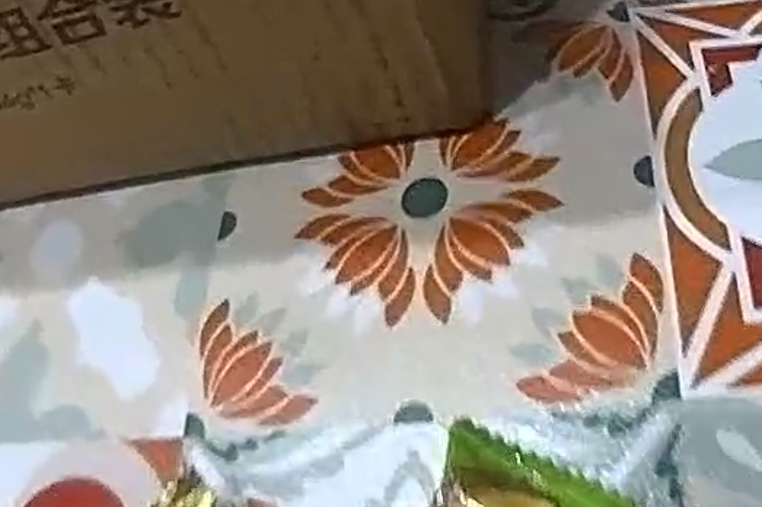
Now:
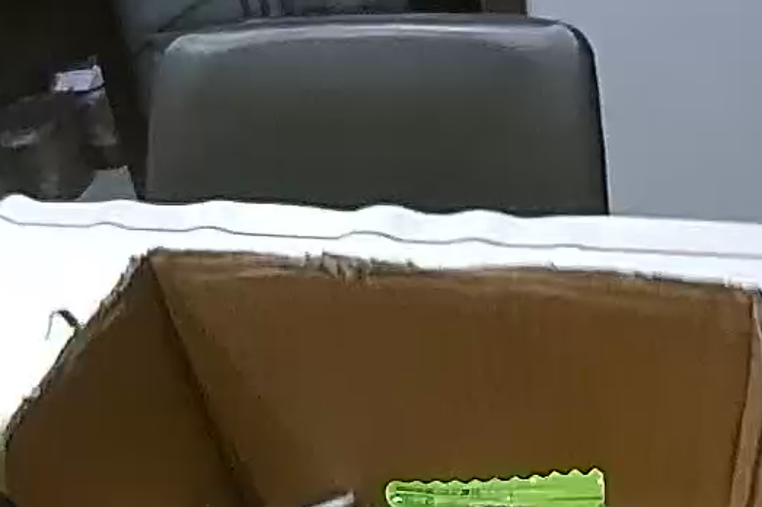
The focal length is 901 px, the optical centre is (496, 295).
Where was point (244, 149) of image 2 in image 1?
out of view
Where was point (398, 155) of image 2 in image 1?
out of view
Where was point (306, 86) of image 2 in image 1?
out of view
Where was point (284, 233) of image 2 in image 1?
out of view
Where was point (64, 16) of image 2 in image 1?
out of view
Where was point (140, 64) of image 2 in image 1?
out of view
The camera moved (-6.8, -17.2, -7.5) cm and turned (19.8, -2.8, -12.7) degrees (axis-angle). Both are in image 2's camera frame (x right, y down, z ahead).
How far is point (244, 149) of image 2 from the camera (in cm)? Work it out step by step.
Match in image 1: out of view, so can't triangulate
Depth by eye ≈ 69.3 cm
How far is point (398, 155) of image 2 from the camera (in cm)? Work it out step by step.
Match in image 1: out of view, so can't triangulate
Depth by eye ≈ 66.8 cm
